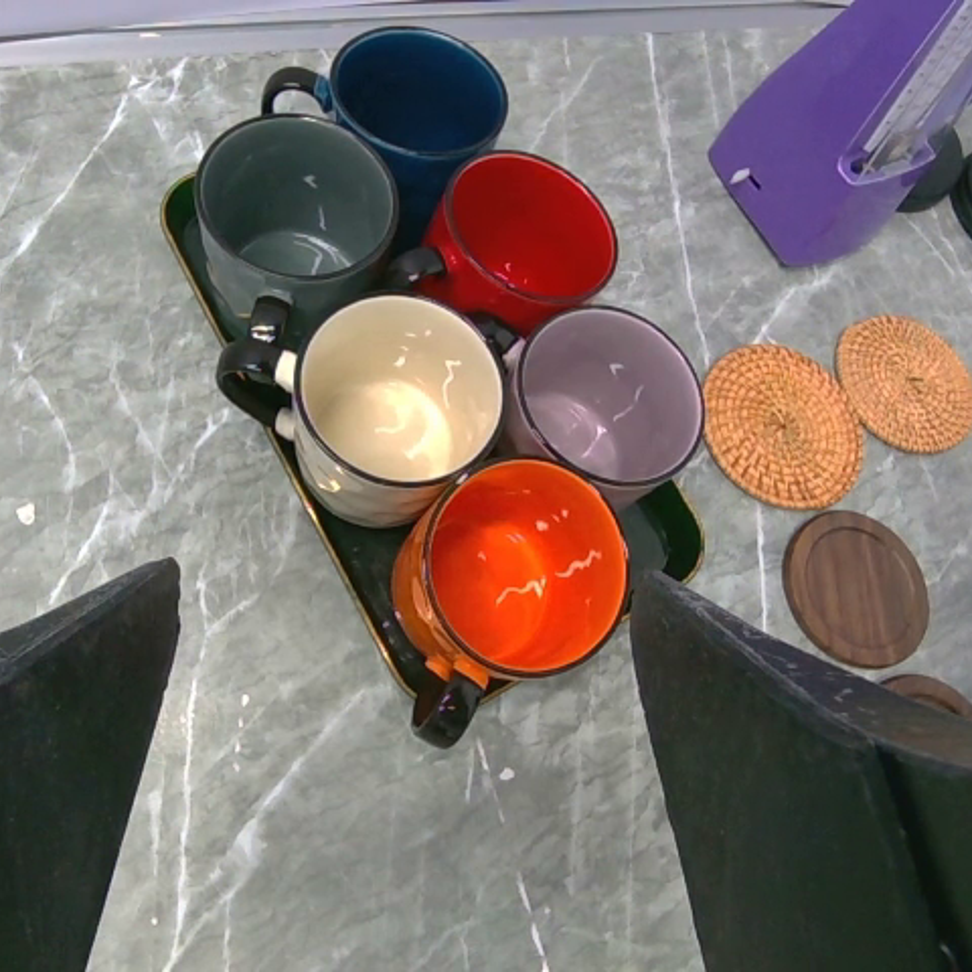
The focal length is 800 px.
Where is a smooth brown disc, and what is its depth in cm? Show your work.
Location: (853, 582)
Edges: (809, 520), (902, 658)
Size in pixels = sqrt((902 - 809)^2 + (658 - 520)^2) = 166 px
Real size: about 8.9 cm
Depth = focal length * real size / size in pixels = 800 * 8.9 / 166 = 42.9 cm
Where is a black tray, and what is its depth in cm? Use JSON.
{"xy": [665, 531], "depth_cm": 42.8}
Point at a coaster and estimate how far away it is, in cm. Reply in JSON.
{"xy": [782, 434], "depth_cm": 46.9}
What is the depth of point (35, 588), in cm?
36.1
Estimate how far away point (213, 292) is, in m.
0.424
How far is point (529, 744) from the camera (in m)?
0.383
